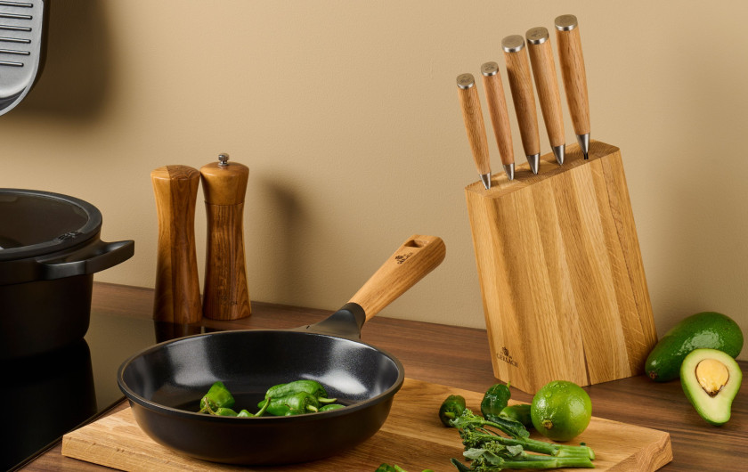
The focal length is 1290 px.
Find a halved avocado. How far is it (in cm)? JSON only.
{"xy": [711, 383], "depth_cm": 122.8}
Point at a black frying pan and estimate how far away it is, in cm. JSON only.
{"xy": [275, 363], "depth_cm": 129.7}
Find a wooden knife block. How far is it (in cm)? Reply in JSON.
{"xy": [561, 272], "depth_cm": 127.7}
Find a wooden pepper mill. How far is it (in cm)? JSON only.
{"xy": [225, 240], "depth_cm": 149.1}
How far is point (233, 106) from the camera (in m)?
1.56
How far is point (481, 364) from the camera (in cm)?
138.6
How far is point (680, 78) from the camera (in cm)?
134.5
